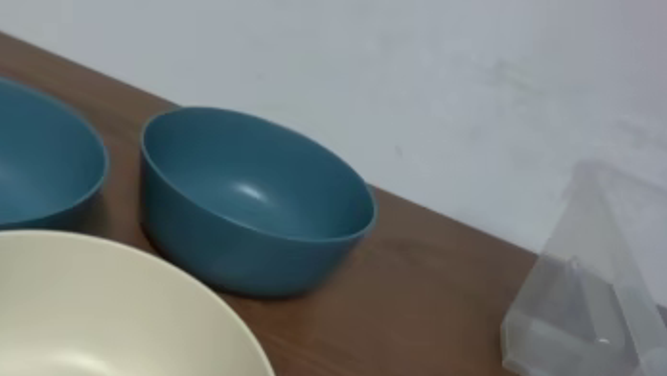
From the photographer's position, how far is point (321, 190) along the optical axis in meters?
0.49

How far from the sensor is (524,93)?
23.39 inches

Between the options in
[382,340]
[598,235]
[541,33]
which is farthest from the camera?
[541,33]

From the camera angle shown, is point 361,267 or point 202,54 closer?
point 361,267

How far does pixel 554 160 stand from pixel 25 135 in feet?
1.52

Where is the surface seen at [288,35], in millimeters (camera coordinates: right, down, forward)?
(-45, -144, 596)

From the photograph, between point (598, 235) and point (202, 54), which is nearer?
point (598, 235)

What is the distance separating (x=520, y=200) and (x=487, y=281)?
0.358 feet

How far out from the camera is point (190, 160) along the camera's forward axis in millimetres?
473

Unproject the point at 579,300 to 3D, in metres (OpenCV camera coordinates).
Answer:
(0.135, 0.063, 0.370)

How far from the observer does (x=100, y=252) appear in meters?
0.28

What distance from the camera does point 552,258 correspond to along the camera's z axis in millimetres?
454

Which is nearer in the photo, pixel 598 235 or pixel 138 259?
pixel 138 259

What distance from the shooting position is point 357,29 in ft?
1.93

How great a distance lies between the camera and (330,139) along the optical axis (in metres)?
0.63

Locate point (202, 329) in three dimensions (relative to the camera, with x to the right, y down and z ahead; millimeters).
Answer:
(-61, 65, 280)

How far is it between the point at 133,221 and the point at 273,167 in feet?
0.41

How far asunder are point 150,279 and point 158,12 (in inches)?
15.38

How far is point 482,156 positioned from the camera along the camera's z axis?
621mm

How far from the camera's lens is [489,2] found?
568mm

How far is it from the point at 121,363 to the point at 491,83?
0.43 m

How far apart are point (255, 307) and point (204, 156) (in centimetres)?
14.1

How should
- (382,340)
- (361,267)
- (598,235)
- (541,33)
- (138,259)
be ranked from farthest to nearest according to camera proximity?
(541,33) > (361,267) > (382,340) > (598,235) > (138,259)
